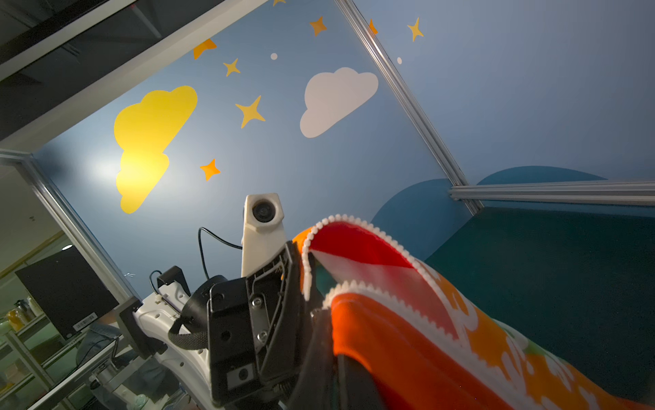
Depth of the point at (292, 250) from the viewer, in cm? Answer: 13.8
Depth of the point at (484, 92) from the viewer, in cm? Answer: 56.1
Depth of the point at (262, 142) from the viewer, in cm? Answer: 74.5
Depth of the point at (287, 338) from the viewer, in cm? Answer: 13.5
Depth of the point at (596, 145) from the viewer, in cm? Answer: 43.0
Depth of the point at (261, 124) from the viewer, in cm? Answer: 74.6
